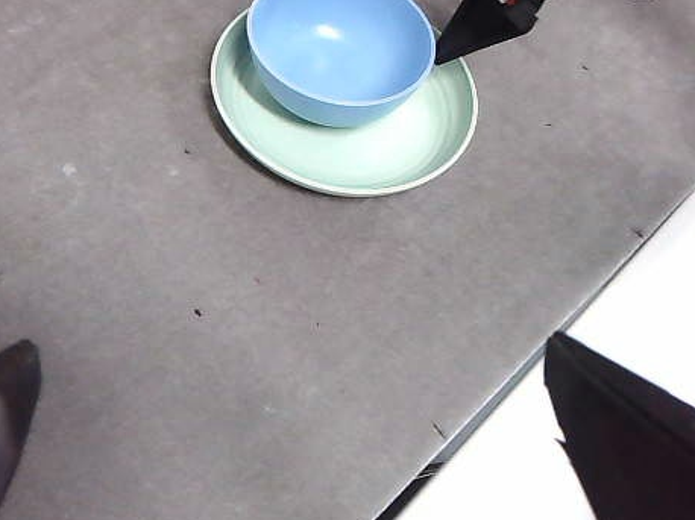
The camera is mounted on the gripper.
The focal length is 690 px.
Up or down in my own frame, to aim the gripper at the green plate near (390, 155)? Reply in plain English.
To aim directly at the green plate near (390, 155), the end effector must shift, in its own frame, down.
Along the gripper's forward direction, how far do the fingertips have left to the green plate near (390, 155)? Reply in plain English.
In the pointing direction, the distance still to close between the jaws and the green plate near (390, 155) is 375 millimeters.
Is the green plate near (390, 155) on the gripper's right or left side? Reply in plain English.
To center on the green plate near (390, 155), the arm must translate right.
